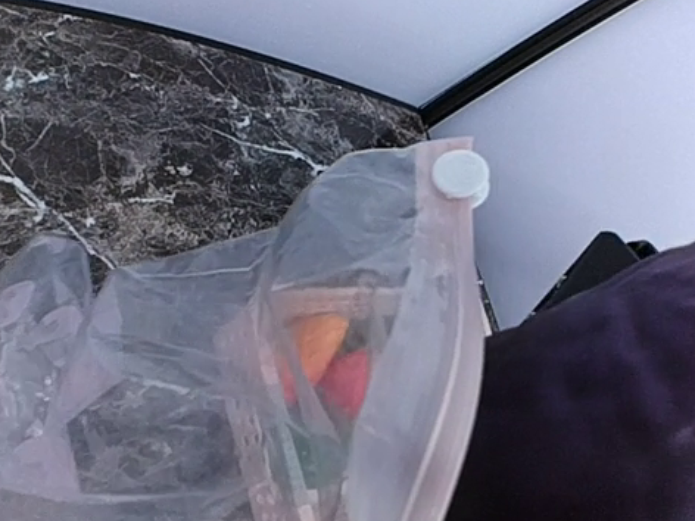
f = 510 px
Seen from the camera, which is farther off, the spot at pixel (56, 426) or the spot at pixel (25, 183)?
spot at pixel (25, 183)
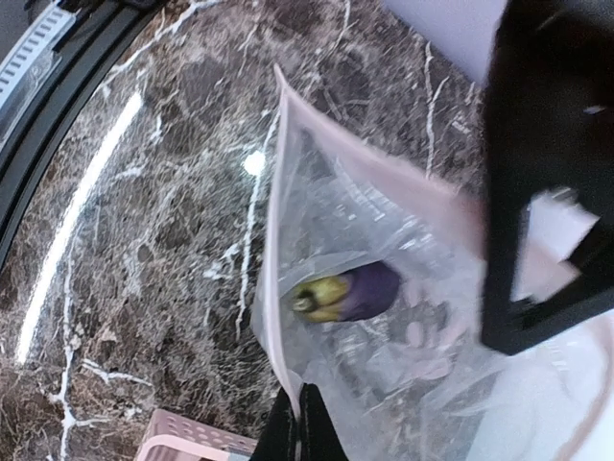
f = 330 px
Seen from the camera, which is farther off, the spot at pixel (396, 376) or the spot at pixel (198, 26)?
spot at pixel (396, 376)
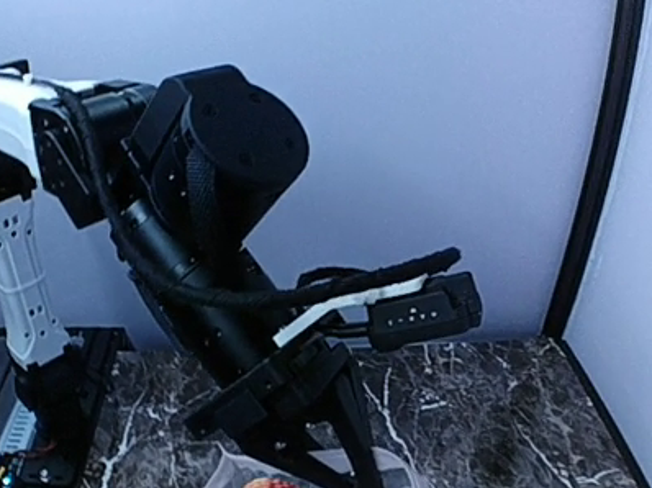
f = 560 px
Seen from the camera, which is farther off, the spot at pixel (310, 475) or the spot at pixel (610, 95)?
spot at pixel (610, 95)
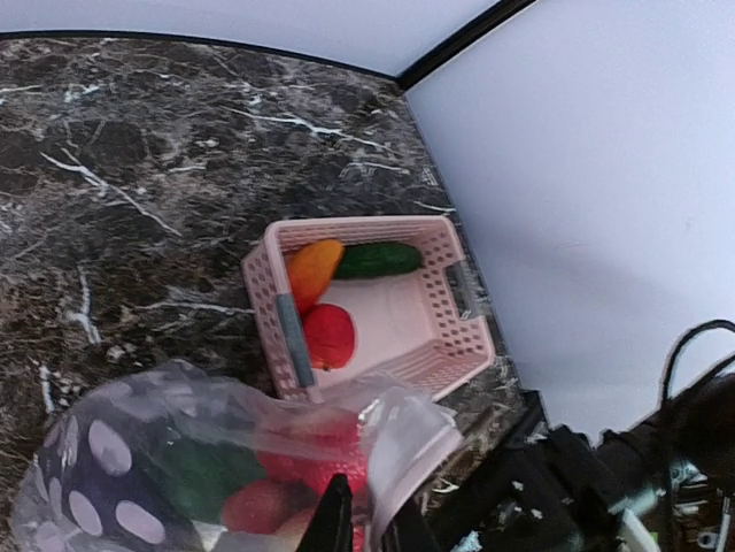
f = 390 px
Seen from the camera, which is farther off, the spot at pixel (517, 194) or the spot at pixel (662, 299)?
spot at pixel (517, 194)
